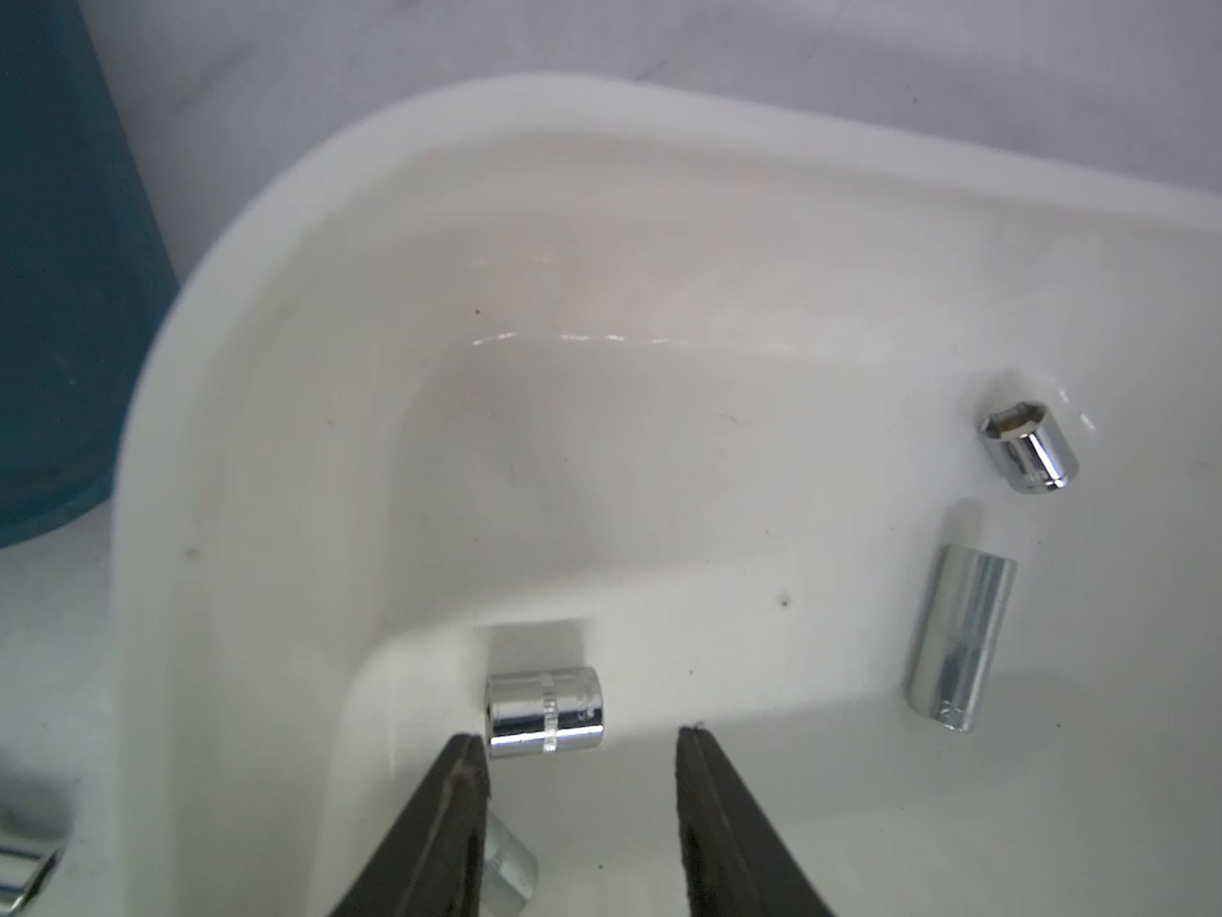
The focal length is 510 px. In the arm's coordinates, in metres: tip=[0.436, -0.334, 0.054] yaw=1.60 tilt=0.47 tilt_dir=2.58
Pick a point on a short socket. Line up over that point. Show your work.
Short socket: pixel (546, 711)
Where the gripper would land: (529, 677)
Error right in the image ~ 0.003 m
Error up in the image ~ -0.006 m
Image right, in the arm's axes = (cos(yaw), sin(yaw)) = (cos(1.60), sin(1.60)) = (-0.029, 1.000)
Image up, in the arm's axes = (-sin(yaw), cos(yaw)) = (-1.000, -0.029)
Move = error right * image right + error up * image up = 0.003 * (-0.029, 1.000) + (-0.006) * (-1.000, -0.029) = (0.006, 0.003) m
New position = tip + move = (0.436, -0.334) + (0.006, 0.003) = (0.442, -0.331) m
Distance to move = sqrt(0.006**2 + 0.003**2) = 0.007 m
Already lined up (within 0.02 m)? 0.007 < 0.02, so yes
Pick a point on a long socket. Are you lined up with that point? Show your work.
Long socket: pixel (959, 646)
Where the gripper would land: (529, 677)
Error right in the image ~ 0.121 m
Error up in the image ~ -0.004 m
Image right, in the arm's axes = (cos(yaw), sin(yaw)) = (cos(1.60), sin(1.60)) = (-0.029, 1.000)
Image up, in the arm's axes = (-sin(yaw), cos(yaw)) = (-1.000, -0.029)
Move = error right * image right + error up * image up = 0.121 * (-0.029, 1.000) + (-0.004) * (-1.000, -0.029) = (0.000, 0.121) m
New position = tip + move = (0.436, -0.334) + (0.000, 0.121) = (0.436, -0.213) m
Distance to move = sqrt(0.000**2 + 0.121**2) = 0.121 m
Lined up (within 0.02 m)? 0.121 >= 0.02, so no
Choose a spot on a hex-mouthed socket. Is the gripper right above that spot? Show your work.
Hex-mouthed socket: pixel (1029, 447)
Where the gripper would land: (529, 677)
Error right in the image ~ 0.134 m
Error up in the image ~ 0.049 m
Image right, in the arm's axes = (cos(yaw), sin(yaw)) = (cos(1.60), sin(1.60)) = (-0.029, 1.000)
Image up, in the arm's axes = (-sin(yaw), cos(yaw)) = (-1.000, -0.029)
Move = error right * image right + error up * image up = 0.134 * (-0.029, 1.000) + 0.049 * (-1.000, -0.029) = (-0.053, 0.133) m
New position = tip + move = (0.436, -0.334) + (-0.053, 0.133) = (0.383, -0.201) m
Distance to move = sqrt((-0.053)**2 + 0.133**2) = 0.143 m
Lined up (within 0.02 m)? 0.143 >= 0.02, so no
